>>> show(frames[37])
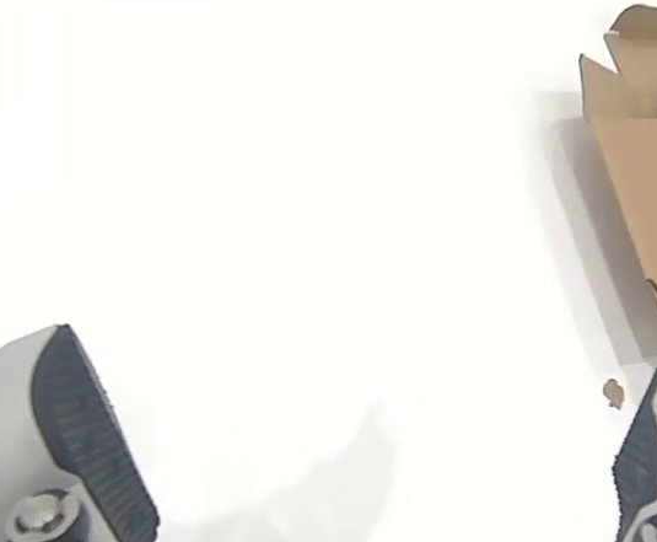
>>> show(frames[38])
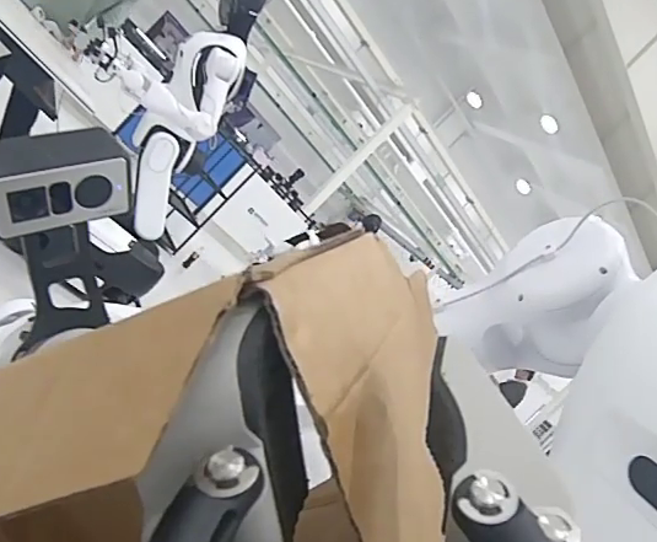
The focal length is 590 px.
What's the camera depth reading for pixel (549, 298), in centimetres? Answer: 47.6cm
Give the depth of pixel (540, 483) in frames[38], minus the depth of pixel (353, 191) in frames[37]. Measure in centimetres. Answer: -16.1cm
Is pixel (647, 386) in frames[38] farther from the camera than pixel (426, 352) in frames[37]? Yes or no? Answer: Yes
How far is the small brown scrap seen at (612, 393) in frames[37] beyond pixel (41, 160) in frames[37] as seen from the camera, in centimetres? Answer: 3.3cm
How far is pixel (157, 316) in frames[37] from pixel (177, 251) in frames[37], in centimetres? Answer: 2.6cm
